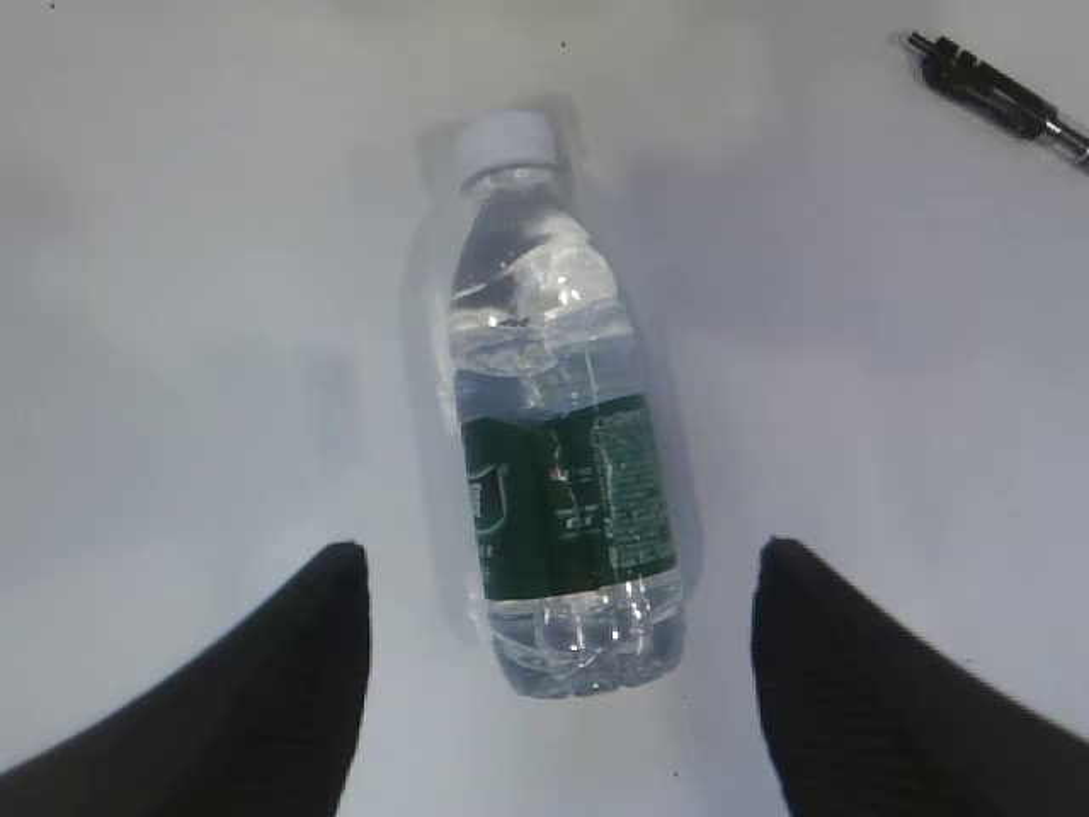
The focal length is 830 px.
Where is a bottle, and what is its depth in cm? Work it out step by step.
Position in the image: (584, 594)
Endpoints: (510, 111), (598, 691)
Span in pixels = sqrt((598 - 510)**2 + (691 - 111)**2) = 587 px
True span ~ 17.6 cm
Distance = focal length * true span / span in pixels = 830 * 17.6 / 587 = 24.9 cm
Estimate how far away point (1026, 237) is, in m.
0.306
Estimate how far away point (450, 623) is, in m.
0.289
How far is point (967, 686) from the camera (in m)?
0.081
